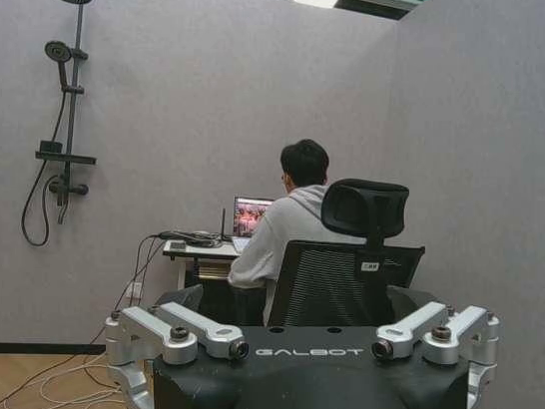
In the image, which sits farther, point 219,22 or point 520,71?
point 219,22

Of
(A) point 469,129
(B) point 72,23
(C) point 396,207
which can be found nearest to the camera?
(C) point 396,207

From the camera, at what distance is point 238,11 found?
222.5 centimetres

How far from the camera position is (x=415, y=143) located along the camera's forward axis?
6.842ft

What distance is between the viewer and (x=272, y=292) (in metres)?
1.381

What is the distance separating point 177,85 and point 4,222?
119.0 cm

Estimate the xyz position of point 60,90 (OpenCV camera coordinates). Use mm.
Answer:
(-1136, -614, 2092)

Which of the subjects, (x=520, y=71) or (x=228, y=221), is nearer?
(x=520, y=71)

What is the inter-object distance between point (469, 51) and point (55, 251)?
232.1 centimetres

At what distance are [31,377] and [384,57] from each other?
8.661 feet

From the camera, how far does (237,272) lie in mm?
1379

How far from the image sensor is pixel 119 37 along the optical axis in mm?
2124

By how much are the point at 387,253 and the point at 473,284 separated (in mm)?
707

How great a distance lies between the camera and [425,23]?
6.877ft

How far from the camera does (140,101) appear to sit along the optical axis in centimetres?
217.1

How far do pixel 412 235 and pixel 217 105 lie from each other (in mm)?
1300

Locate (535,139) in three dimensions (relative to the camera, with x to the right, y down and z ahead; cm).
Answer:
(91.3, -22.7, 133.0)

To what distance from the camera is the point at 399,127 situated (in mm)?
2262

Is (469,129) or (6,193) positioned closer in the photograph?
(469,129)

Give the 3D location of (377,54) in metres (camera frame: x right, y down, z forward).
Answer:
(0.654, -0.931, 2.396)

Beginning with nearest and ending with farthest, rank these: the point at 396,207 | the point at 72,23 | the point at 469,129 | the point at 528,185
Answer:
the point at 396,207 < the point at 528,185 < the point at 469,129 < the point at 72,23

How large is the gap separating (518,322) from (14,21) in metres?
2.673

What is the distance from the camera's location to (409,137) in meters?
2.150
